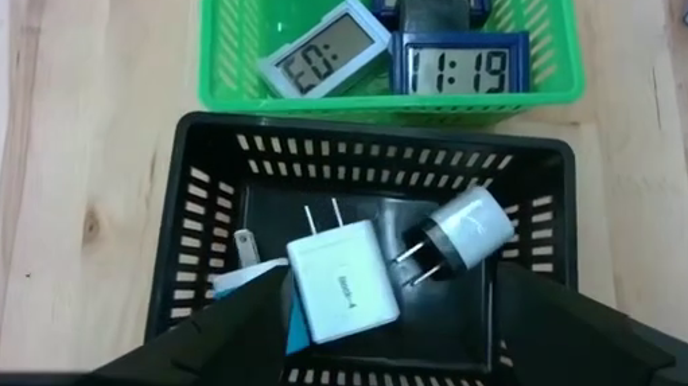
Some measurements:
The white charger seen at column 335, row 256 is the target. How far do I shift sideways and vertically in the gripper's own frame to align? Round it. 2 centimeters to the left, 3 centimeters down
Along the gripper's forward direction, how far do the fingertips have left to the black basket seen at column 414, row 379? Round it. 6 centimeters
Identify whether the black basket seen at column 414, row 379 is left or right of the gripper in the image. right
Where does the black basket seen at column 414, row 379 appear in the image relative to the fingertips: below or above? below
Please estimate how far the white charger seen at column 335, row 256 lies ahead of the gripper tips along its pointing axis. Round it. 7 centimeters
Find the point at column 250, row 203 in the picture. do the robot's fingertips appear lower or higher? lower
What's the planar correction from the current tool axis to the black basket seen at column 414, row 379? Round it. 1 centimeter to the right, 8 centimeters down
